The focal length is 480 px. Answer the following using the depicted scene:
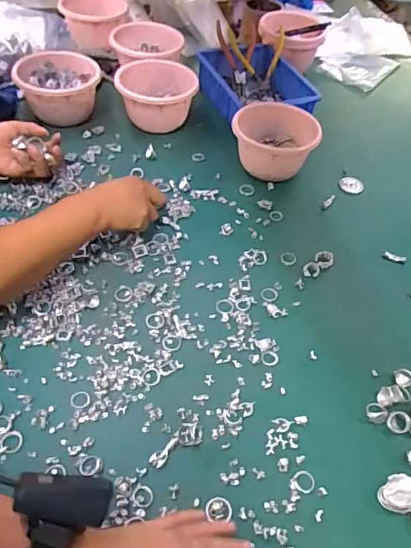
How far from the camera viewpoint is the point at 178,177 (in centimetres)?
81.1

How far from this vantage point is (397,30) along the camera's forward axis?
4.170ft

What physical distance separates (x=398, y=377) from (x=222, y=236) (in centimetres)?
32.7

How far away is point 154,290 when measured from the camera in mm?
662

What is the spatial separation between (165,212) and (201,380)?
29.4cm

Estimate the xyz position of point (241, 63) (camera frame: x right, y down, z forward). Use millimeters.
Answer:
(76, -441, 1004)

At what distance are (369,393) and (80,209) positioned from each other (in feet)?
1.413

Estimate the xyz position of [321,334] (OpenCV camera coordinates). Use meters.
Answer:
(0.156, 0.081, 0.633)

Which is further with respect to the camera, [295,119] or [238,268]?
[295,119]

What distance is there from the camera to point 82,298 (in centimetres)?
64.4

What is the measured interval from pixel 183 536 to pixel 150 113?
0.697 m

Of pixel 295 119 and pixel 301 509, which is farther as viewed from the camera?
pixel 295 119

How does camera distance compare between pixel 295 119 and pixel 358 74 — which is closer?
pixel 295 119

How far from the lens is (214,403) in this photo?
1.832 feet

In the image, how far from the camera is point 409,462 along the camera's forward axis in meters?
0.520

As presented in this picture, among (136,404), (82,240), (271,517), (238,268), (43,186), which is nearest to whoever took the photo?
(271,517)

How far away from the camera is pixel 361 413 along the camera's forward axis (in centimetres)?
55.9

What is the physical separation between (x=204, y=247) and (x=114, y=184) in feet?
0.523

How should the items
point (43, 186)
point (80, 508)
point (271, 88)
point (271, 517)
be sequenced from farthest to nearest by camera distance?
point (271, 88), point (43, 186), point (271, 517), point (80, 508)

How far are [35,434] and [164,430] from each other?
0.453 feet

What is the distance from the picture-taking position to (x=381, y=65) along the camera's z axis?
1.126 metres

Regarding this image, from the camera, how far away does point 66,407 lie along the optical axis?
1.790 ft

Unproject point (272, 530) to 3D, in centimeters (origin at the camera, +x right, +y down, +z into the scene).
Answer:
(6.7, 25.6, 47.1)
